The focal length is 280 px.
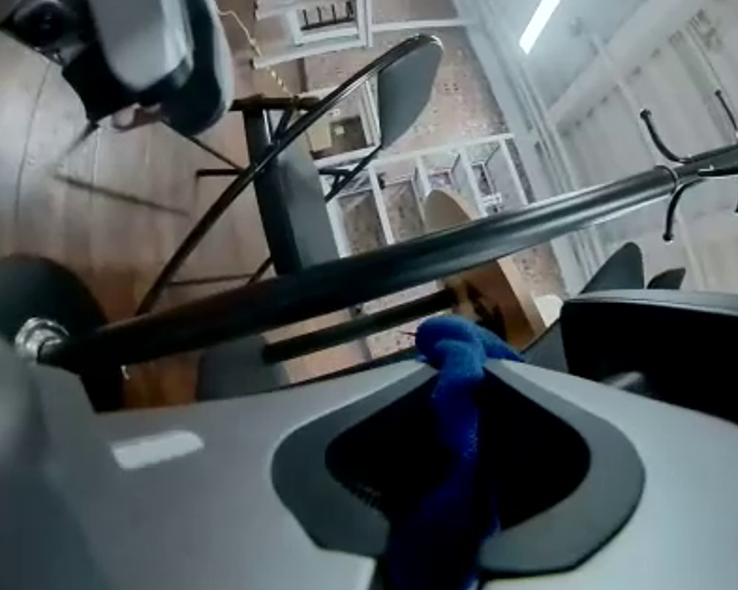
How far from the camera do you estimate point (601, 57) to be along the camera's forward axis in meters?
1.153

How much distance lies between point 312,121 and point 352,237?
2129 millimetres

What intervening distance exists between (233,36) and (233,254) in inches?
44.33

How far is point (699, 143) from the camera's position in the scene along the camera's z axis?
0.859 m

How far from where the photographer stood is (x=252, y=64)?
52.55 inches

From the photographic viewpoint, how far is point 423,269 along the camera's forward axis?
10.63 inches

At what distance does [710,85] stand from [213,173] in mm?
2734

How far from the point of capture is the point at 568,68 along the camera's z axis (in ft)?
5.243

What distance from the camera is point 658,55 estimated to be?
2.697ft

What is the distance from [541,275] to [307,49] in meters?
2.754

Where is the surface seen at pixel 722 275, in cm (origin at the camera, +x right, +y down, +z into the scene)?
(241.6, 4.6, 102.3)

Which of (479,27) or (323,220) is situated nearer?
(323,220)

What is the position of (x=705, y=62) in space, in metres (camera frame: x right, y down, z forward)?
(2.015, -1.379, 0.535)

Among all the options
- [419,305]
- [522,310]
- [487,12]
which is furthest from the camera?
[487,12]

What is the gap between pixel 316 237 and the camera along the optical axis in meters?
0.603

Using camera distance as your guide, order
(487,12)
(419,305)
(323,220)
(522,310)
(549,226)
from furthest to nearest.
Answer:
(487,12), (419,305), (323,220), (522,310), (549,226)

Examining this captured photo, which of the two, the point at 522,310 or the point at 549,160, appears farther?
the point at 549,160

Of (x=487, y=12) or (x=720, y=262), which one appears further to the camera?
(x=487, y=12)

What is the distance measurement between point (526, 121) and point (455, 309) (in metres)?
2.682

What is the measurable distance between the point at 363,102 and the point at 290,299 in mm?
2556

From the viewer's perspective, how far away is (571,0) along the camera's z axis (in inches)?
44.94

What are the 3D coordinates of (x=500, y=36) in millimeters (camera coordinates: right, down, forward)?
(1241, -2779, 2021)

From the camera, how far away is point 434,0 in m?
2.232
